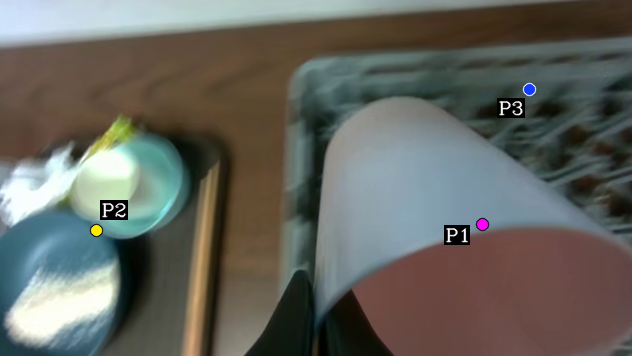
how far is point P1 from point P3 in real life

Somewhere around 37.5 centimeters.

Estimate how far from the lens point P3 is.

Point P3 sits about 36.4 centimeters away.

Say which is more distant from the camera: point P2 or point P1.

Point P2 is the farther one.

